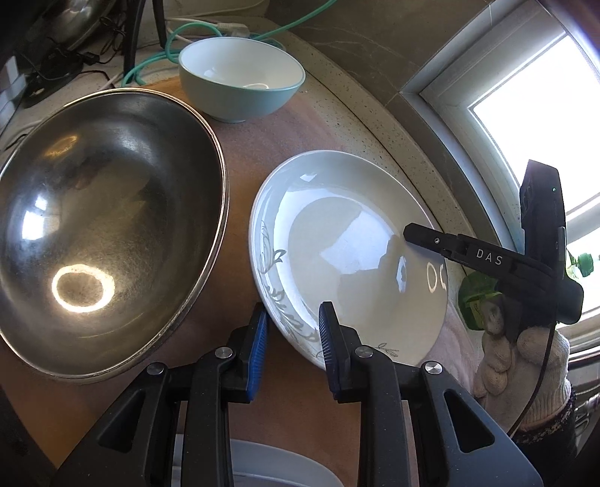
**Question:** Please tell me the depth of the cloth-covered bench located at <293, 408> as seen from the camera.
a) 261 millimetres
b) 63 millimetres
c) 530 millimetres
d) 128 millimetres
**Answer:** d) 128 millimetres

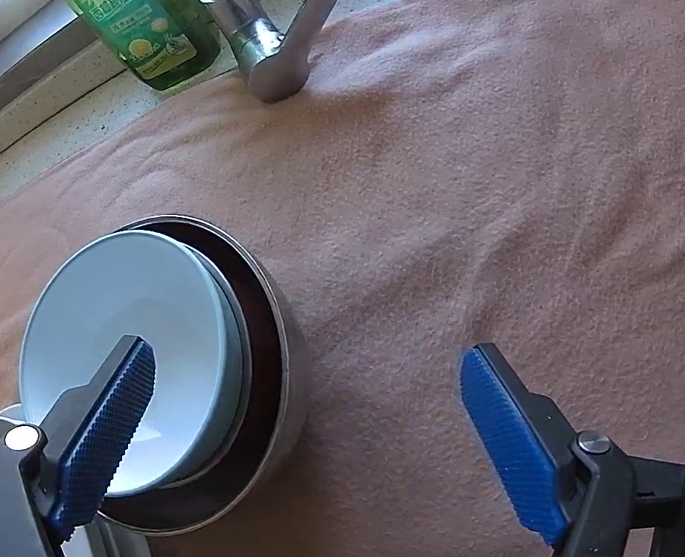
**Question:** Please tell me the depth of the metal pot located at <280, 379> as seen from the camera.
a) 251 millimetres
b) 378 millimetres
c) 167 millimetres
d) 111 millimetres
**Answer:** c) 167 millimetres

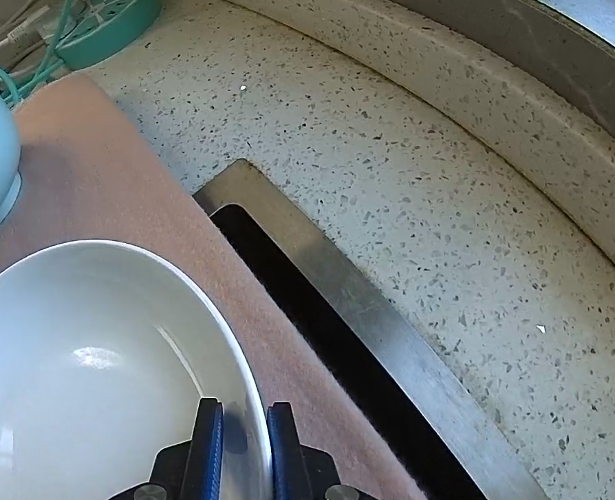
**Question:** Please tell me the depth of the white plate located at <71, 394> as seen from the camera.
a) 138 millimetres
b) 69 millimetres
c) 276 millimetres
**Answer:** a) 138 millimetres

